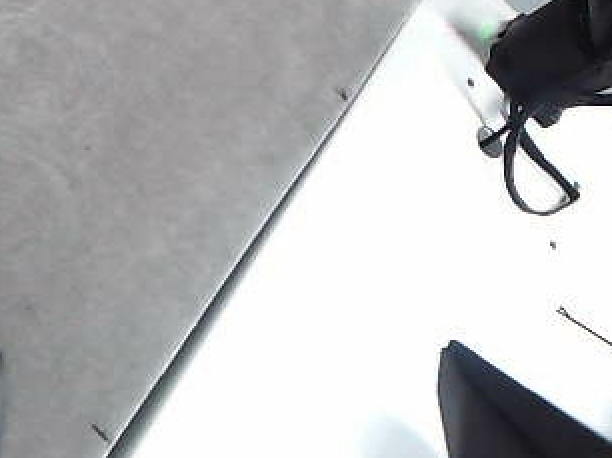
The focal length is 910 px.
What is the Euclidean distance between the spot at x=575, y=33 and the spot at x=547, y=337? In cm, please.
16.8 cm
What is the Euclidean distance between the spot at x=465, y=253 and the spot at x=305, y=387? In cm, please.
13.5 cm
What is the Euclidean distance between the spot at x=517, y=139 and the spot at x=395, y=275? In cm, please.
13.2 cm
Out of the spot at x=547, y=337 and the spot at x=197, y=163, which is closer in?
the spot at x=197, y=163
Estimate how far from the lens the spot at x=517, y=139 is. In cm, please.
54.8 cm
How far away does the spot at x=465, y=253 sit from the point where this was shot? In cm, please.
50.8 cm
